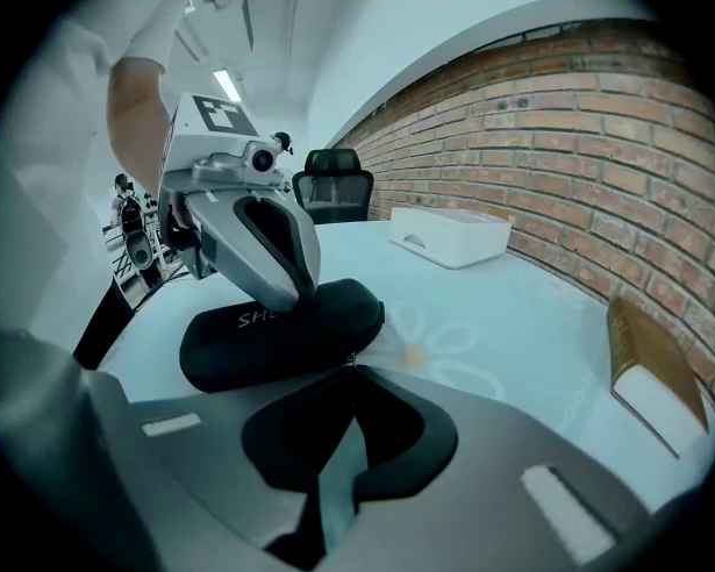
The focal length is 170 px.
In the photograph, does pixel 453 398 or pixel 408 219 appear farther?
pixel 408 219

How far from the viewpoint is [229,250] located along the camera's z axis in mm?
82

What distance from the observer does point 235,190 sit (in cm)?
10.2

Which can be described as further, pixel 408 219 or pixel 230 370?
pixel 408 219

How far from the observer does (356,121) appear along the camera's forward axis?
1050 millimetres

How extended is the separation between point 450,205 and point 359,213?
599 millimetres

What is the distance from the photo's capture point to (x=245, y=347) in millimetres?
90

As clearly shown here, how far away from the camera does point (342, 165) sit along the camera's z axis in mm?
959

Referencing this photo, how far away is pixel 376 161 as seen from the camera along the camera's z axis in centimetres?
104.8

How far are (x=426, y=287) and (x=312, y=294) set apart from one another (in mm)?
185

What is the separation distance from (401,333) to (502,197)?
0.547 metres

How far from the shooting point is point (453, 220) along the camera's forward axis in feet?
0.864

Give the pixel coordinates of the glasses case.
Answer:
(278, 329)

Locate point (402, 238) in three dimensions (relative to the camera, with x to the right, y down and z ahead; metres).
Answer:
(0.101, -0.105, 0.379)

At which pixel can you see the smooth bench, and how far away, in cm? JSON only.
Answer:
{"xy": [498, 306], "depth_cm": 19.5}

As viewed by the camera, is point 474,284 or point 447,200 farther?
point 447,200

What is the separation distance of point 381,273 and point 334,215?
910 mm

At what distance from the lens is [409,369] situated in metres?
0.131

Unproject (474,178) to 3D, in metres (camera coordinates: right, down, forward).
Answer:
(0.393, -0.358, 0.467)
